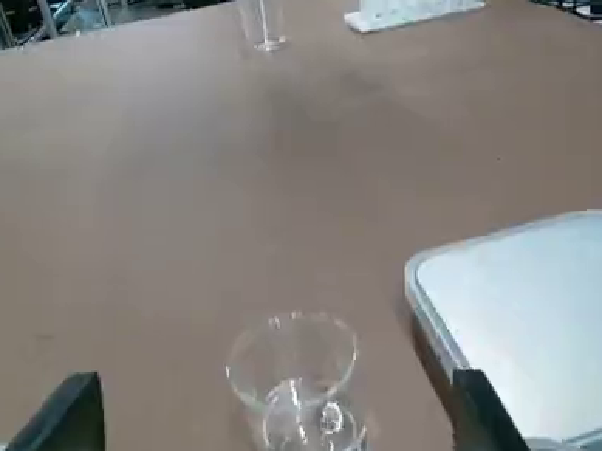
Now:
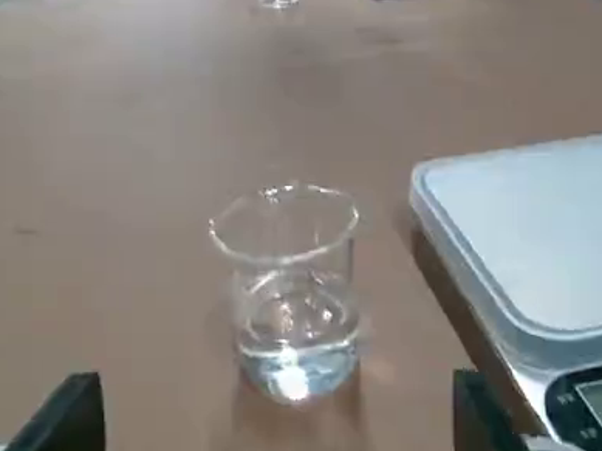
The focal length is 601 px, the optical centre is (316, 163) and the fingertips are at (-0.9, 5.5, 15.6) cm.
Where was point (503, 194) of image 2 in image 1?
[488, 288]
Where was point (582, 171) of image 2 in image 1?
[560, 257]
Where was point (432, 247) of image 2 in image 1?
[428, 345]
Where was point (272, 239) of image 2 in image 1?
[282, 366]
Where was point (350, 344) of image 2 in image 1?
[360, 450]
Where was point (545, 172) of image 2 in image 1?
[525, 260]
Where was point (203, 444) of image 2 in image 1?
out of view
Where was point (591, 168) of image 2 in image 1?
[569, 253]
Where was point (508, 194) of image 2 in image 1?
[492, 287]
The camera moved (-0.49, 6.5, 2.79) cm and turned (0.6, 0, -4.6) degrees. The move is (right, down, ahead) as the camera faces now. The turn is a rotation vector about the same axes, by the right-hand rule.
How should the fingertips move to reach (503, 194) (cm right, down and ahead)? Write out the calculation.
Match in image 1: (488, 288)
Lens distortion: small
With the camera's turn undone = (488, 288) rotated by (-0.6, 0, 4.6) degrees = (478, 308)
Shift in y = 308 − 194 = 114 px
Pixels from centre = 308 − 163 = 145 px
Depth = (focal length × move down − pixels from centre × move ahead) / shift = (601 × 6.5 − 145 × 2.79) / 114 = (3906.5 − 404.55) / 114 = 3501.95 / 114 = 30.7 cm
Right of the camera = (x − centre x) × depth / focal length = (503 − 316) × 30.7 / 601 = 9.6 cm
Down from the camera = (y − centre y) × depth / focal length = (194 − 163) × 30.7 / 601 = 1.6 cm
From the fingertips = (right, down, depth) − fingertips = (9.6, 1.6, 30.7) − (-0.9, 5.5, 15.6) = (10.5, -3.9, 15.1) cm
Between the fingers? no
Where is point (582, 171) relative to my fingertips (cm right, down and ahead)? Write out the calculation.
Match in image 1: (560, 257)
Lens distortion: small
With the camera's turn undone = (560, 257) rotated by (-0.6, 0, 4.6) degrees = (552, 283)
Shift in y = 283 − 171 = 112 px
Pixels from centre = 283 − 163 = 120 px
Depth = (focal length × move down − pixels from centre × move ahead) / shift = (601 × 6.5 − 120 × 2.79) / 112 = (3906.5 − 334.8) / 112 = 3571.7 / 112 = 31.9 cm
Right of the camera = (x − centre x) × depth / focal length = (582 − 316) × 31.9 / 601 = 14.1 cm
Down from the camera = (y − centre y) × depth / focal length = (171 − 163) × 31.9 / 601 = 0.4 cm
From the fingertips = (right, down, depth) − fingertips = (14.1, 0.4, 31.9) − (-0.9, 5.5, 15.6) = (15.0, -5.1, 16.3) cm
Between the fingers? no
